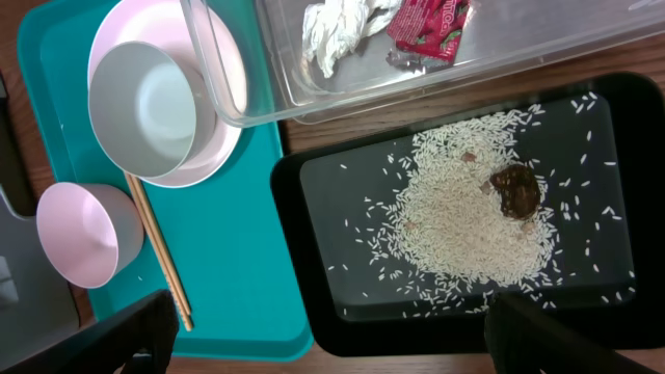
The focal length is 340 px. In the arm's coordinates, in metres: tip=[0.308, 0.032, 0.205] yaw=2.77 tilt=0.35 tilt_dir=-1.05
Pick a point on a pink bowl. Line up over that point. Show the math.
Pink bowl: pixel (88, 219)
Where the gripper would land: (398, 177)
Offset right in the image ~ -0.368 m
Offset up in the image ~ -0.072 m
Image right, in the arm's axes = (cos(yaw), sin(yaw)) = (cos(2.77), sin(2.77)) = (-0.932, 0.363)
Image up, in the arm's axes = (-sin(yaw), cos(yaw)) = (-0.363, -0.932)
Move = offset right * image right + offset up * image up = -0.368 * (-0.932, 0.363) + (-0.072) * (-0.363, -0.932) = (0.369, -0.066) m
Target = tip + move = (0.308, 0.032) + (0.369, -0.066) = (0.677, -0.034) m
Length of the move = sqrt(0.369**2 + (-0.066)**2) = 0.375 m
Lined up to begin with (within 0.02 m)? 0.375 >= 0.02, so no
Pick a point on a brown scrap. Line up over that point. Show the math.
Brown scrap: pixel (513, 181)
Where the gripper would land: (398, 177)
Offset right in the image ~ 0.086 m
Offset up in the image ~ 0.006 m
Image right, in the arm's axes = (cos(yaw), sin(yaw)) = (cos(2.77), sin(2.77)) = (-0.932, 0.363)
Image up, in the arm's axes = (-sin(yaw), cos(yaw)) = (-0.363, -0.932)
Move = offset right * image right + offset up * image up = 0.086 * (-0.932, 0.363) + 0.006 * (-0.363, -0.932) = (-0.082, 0.026) m
Target = tip + move = (0.308, 0.032) + (-0.082, 0.026) = (0.226, 0.058) m
Length of the move = sqrt((-0.082)**2 + 0.026**2) = 0.086 m
Lined up to begin with (within 0.02 m)? 0.086 >= 0.02, so no
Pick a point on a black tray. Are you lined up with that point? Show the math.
Black tray: pixel (361, 327)
Where the gripper would land: (398, 177)
Offset right in the image ~ -0.030 m
Offset up in the image ~ -0.150 m
Image right, in the arm's axes = (cos(yaw), sin(yaw)) = (cos(2.77), sin(2.77)) = (-0.932, 0.363)
Image up, in the arm's axes = (-sin(yaw), cos(yaw)) = (-0.363, -0.932)
Move = offset right * image right + offset up * image up = -0.030 * (-0.932, 0.363) + (-0.150) * (-0.363, -0.932) = (0.082, 0.129) m
Target = tip + move = (0.308, 0.032) + (0.082, 0.129) = (0.390, 0.161) m
Length of the move = sqrt(0.082**2 + 0.129**2) = 0.153 m
Lined up (within 0.02 m)? 0.153 >= 0.02, so no
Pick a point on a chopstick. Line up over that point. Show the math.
Chopstick: pixel (141, 202)
Where the gripper would land: (398, 177)
Offset right in the image ~ -0.284 m
Offset up in the image ~ -0.043 m
Image right, in the arm's axes = (cos(yaw), sin(yaw)) = (cos(2.77), sin(2.77)) = (-0.932, 0.363)
Image up, in the arm's axes = (-sin(yaw), cos(yaw)) = (-0.363, -0.932)
Move = offset right * image right + offset up * image up = -0.284 * (-0.932, 0.363) + (-0.043) * (-0.363, -0.932) = (0.280, -0.063) m
Target = tip + move = (0.308, 0.032) + (0.280, -0.063) = (0.588, -0.031) m
Length of the move = sqrt(0.280**2 + (-0.063)**2) = 0.287 m
Lined up to begin with (within 0.02 m)? 0.287 >= 0.02, so no
